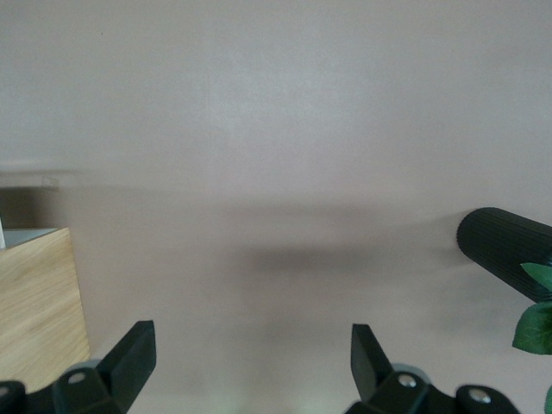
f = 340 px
distance gripper fingertips→the green leaf near (533, 329)?

33.5 cm.

